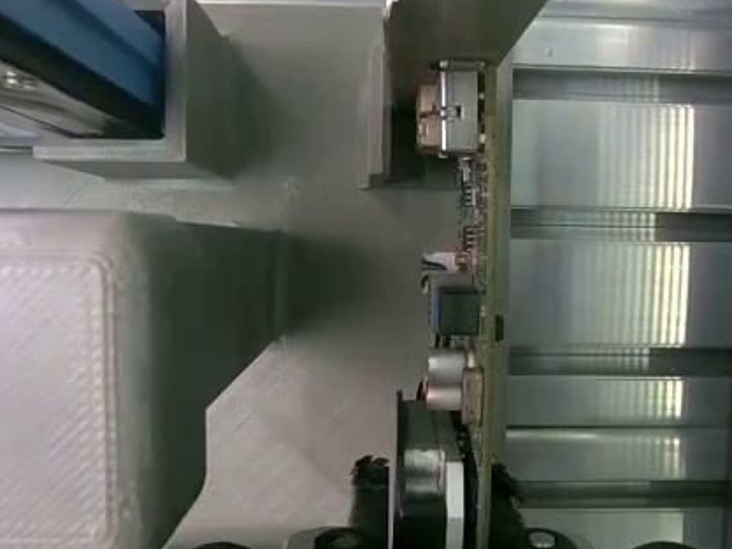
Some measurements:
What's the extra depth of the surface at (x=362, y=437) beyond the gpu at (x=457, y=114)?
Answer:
0.084 m.
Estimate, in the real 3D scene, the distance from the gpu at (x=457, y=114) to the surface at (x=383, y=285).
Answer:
0.087 m.
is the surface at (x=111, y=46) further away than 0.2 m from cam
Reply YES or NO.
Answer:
NO.
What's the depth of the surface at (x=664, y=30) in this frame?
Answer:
0.192 m.
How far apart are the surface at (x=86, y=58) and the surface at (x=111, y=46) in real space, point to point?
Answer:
0.010 m.
